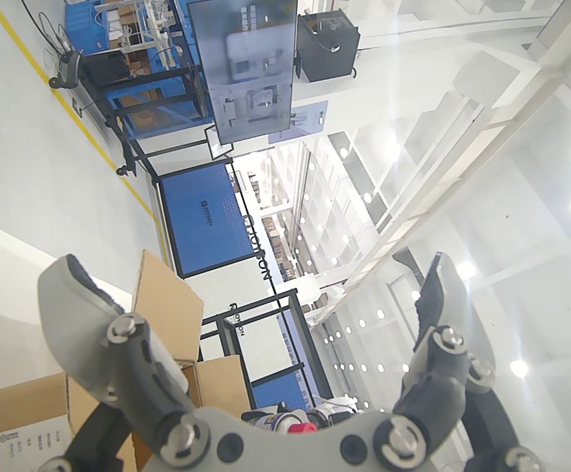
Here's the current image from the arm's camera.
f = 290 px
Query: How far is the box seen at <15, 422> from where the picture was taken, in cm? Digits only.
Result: 25.6
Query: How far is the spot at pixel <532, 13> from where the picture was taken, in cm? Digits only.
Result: 241.5
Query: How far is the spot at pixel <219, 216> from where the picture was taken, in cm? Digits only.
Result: 371.6
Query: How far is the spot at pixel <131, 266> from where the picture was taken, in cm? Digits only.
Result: 244.0
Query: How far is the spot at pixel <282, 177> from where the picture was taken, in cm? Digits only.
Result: 543.8
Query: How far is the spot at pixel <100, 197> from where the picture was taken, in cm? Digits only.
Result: 223.4
